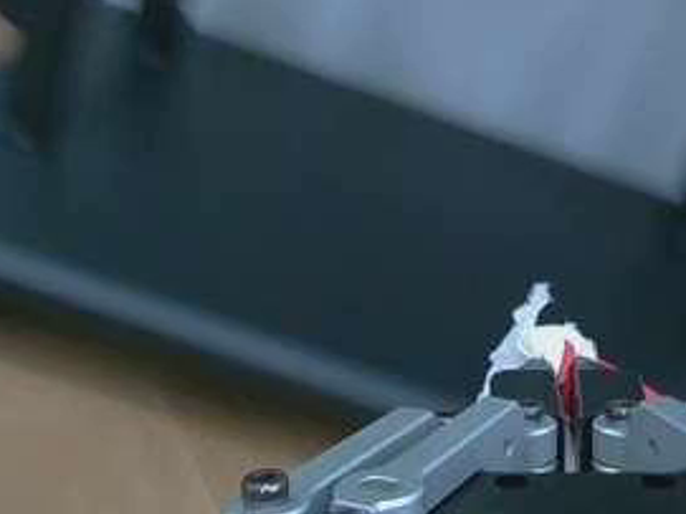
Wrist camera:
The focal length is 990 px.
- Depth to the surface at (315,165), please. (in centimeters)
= 81.0
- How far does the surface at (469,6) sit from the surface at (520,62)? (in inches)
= 2.8
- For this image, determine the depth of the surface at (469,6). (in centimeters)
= 92.3
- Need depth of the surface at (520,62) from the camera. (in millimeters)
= 932
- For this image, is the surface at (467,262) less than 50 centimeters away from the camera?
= no
